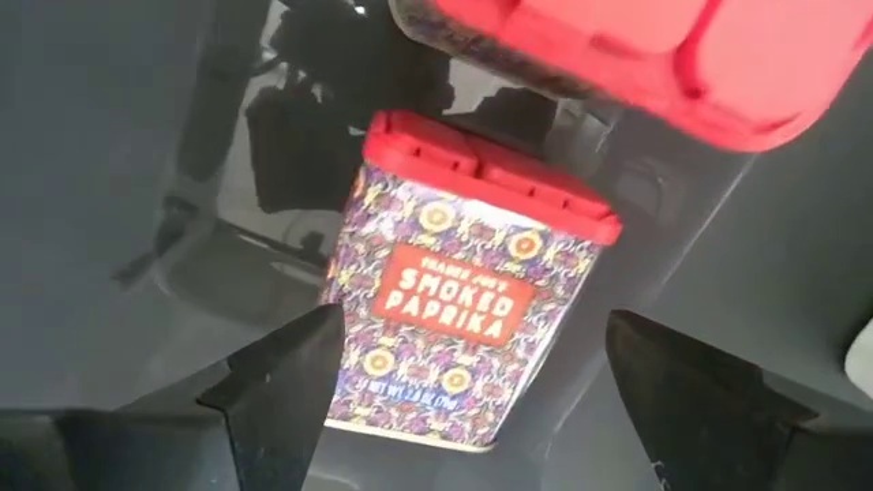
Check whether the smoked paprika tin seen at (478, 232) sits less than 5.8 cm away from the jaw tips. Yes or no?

Yes

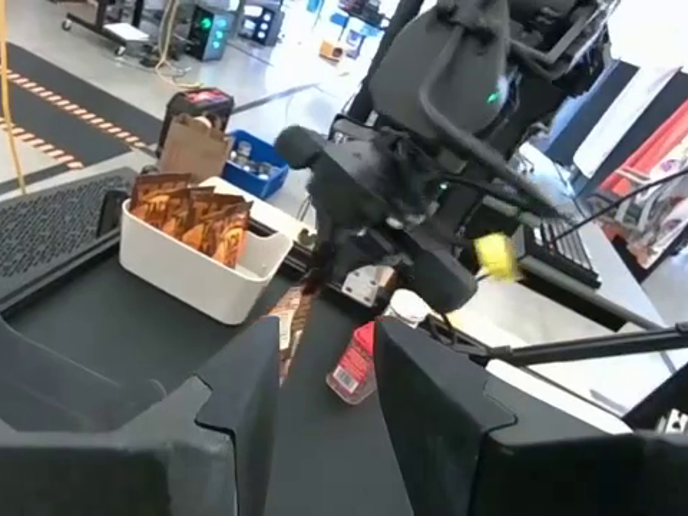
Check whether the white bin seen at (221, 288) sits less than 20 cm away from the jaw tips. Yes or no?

No

